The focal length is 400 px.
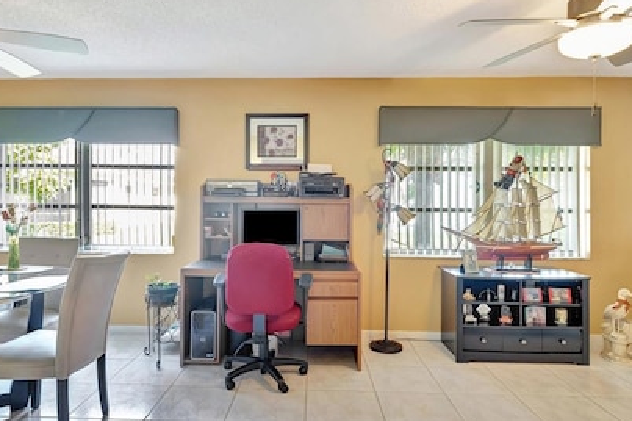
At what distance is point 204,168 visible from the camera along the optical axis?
153 inches

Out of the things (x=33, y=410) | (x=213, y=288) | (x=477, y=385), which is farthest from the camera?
(x=213, y=288)

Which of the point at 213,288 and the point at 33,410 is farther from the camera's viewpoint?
the point at 213,288

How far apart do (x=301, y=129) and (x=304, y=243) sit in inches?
43.3

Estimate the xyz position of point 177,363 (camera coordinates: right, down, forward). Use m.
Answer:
(-1.12, 1.23, 3.17)

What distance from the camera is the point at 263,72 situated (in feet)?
12.1

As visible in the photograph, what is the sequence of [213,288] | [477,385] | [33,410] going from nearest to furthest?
[33,410], [477,385], [213,288]

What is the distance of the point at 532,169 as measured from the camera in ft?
12.8

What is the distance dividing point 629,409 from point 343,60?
10.3 feet

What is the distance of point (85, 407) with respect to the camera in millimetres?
2438

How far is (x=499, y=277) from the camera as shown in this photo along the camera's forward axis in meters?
3.40

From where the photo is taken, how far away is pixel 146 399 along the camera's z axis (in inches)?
101

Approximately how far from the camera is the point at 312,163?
12.5 ft

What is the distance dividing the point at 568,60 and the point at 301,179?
2424 millimetres

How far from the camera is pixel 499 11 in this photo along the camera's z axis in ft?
8.21

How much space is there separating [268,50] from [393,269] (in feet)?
7.46

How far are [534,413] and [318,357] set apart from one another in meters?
1.57

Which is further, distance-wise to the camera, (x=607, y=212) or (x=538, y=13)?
(x=607, y=212)

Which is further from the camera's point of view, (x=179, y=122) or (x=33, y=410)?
(x=179, y=122)

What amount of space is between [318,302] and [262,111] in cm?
190

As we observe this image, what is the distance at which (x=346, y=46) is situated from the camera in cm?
305

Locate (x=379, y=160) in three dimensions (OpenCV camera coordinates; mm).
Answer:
(598, -481, 3872)

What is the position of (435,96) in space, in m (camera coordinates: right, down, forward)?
(1.13, -1.08, 3.85)
